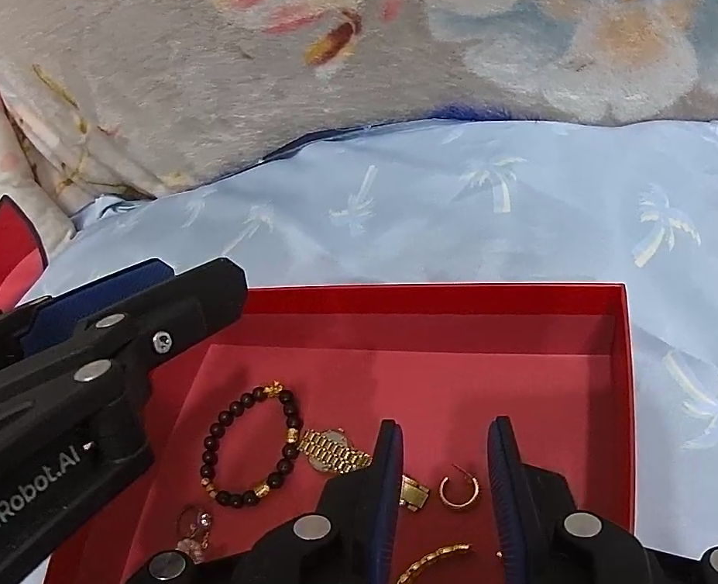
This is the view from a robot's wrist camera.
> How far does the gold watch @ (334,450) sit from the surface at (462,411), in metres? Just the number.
0.061
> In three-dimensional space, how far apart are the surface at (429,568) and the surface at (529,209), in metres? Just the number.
0.182
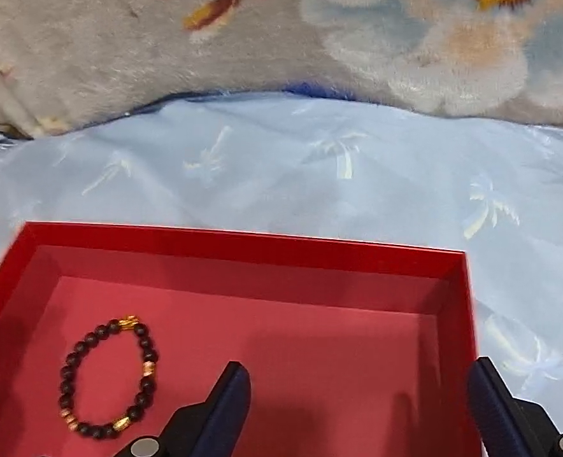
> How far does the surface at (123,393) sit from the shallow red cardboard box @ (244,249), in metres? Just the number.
0.095
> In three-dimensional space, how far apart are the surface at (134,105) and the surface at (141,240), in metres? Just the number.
0.223
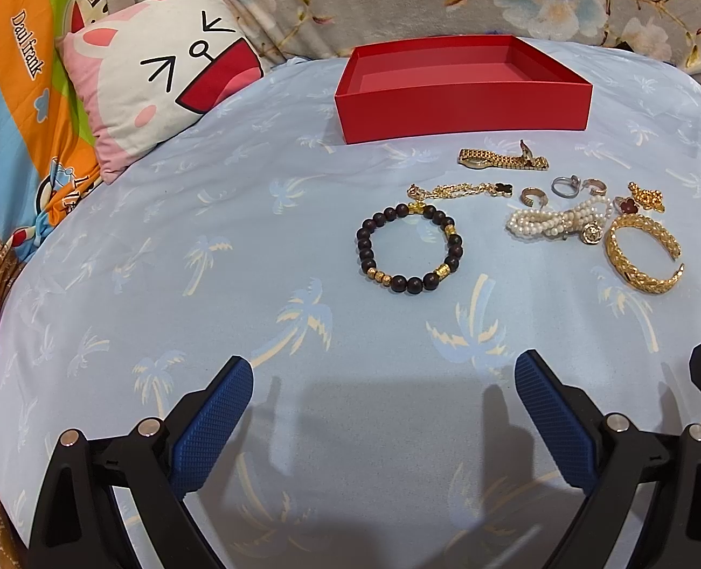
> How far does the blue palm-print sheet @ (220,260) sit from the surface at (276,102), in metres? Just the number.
0.334
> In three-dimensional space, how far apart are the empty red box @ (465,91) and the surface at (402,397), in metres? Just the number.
0.241
